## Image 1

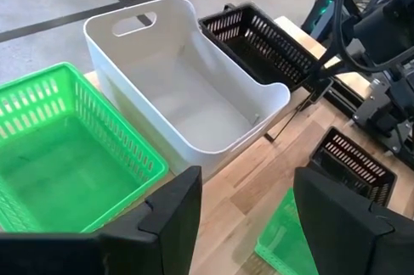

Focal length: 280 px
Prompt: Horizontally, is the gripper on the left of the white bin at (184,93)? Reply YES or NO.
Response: NO

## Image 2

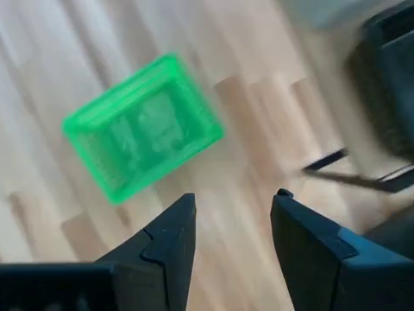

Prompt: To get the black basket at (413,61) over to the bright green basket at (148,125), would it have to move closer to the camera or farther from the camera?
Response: farther

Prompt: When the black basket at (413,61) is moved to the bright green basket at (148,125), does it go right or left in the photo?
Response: left

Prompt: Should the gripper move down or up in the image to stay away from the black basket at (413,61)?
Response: down

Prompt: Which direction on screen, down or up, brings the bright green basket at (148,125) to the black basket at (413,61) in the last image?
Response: up

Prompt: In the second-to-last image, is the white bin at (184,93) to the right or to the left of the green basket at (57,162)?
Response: right

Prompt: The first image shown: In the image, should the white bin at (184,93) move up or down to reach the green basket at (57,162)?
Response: down

